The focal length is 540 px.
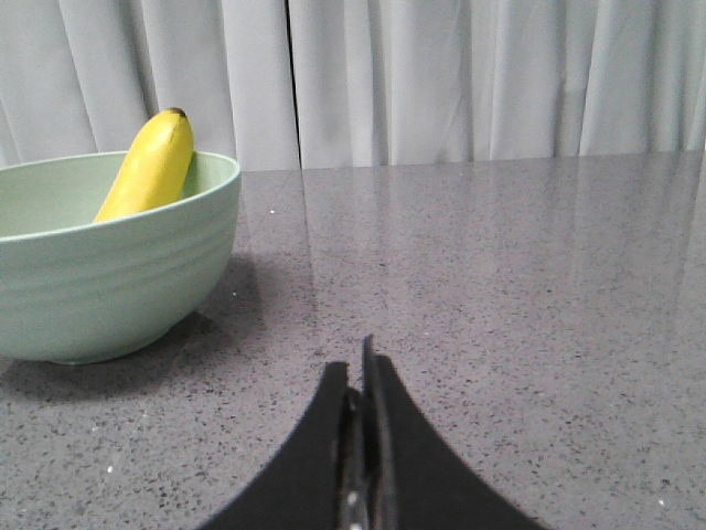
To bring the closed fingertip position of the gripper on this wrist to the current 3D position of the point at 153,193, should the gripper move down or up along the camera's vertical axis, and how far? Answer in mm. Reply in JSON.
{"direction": "up", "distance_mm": 71}

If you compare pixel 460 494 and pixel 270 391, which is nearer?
pixel 460 494

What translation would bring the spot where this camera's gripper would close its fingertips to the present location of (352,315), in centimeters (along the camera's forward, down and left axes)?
(23.8, 0.9, 0.1)

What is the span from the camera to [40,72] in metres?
0.727

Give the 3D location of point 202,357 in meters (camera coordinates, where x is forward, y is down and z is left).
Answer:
(0.317, 0.061, 0.086)

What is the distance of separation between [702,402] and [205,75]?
0.672 meters

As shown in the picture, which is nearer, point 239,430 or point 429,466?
point 429,466

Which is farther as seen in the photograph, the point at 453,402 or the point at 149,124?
the point at 149,124

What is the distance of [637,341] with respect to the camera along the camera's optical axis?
0.307m

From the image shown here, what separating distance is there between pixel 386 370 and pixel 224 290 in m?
0.312

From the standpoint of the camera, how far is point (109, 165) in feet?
1.357

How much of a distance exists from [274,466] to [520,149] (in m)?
0.730

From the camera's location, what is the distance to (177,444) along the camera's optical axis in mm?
250

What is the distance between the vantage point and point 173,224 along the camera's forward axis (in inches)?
10.65

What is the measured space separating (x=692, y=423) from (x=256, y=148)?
0.631 m

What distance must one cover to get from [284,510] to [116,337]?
0.823 ft

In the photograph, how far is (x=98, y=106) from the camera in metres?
0.739

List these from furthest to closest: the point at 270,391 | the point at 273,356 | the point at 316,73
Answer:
the point at 316,73
the point at 273,356
the point at 270,391

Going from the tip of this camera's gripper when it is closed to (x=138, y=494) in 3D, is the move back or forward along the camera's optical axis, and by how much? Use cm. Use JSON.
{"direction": "forward", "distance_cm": 10.7}

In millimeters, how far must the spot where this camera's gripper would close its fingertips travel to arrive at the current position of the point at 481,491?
50

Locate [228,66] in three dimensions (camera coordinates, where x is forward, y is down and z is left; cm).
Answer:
(72.0, -24.4, 15.9)

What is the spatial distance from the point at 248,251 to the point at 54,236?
0.785 feet

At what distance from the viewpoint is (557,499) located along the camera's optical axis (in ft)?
0.685

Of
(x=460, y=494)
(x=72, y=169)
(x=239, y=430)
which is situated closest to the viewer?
(x=460, y=494)

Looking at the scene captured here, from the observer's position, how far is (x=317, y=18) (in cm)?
69.0

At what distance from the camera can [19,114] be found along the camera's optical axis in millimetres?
748

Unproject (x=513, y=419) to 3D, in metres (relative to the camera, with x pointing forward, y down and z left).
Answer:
(0.253, 0.077, -0.076)
